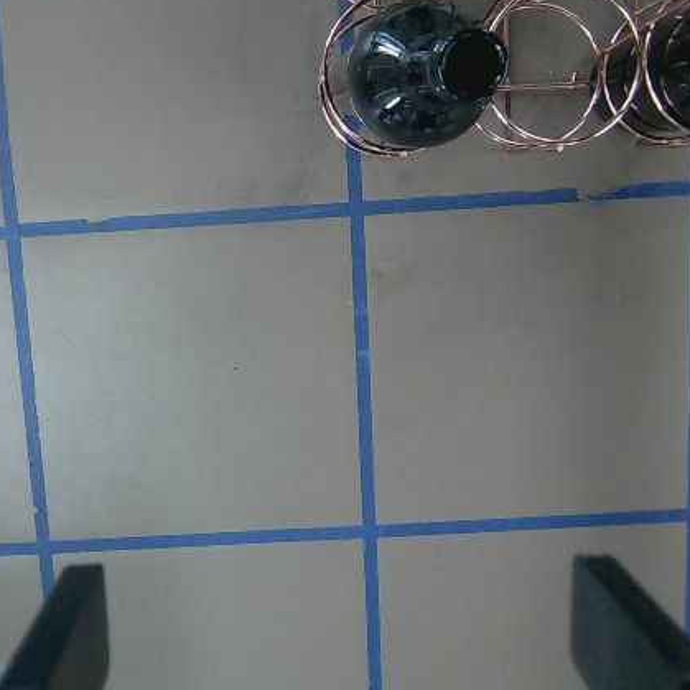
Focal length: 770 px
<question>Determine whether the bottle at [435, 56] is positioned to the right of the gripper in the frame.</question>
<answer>yes</answer>
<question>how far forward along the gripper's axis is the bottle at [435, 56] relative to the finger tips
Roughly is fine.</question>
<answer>roughly 0.14 m</answer>
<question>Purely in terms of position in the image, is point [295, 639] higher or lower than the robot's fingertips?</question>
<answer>lower</answer>
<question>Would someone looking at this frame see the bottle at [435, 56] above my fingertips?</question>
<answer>yes</answer>
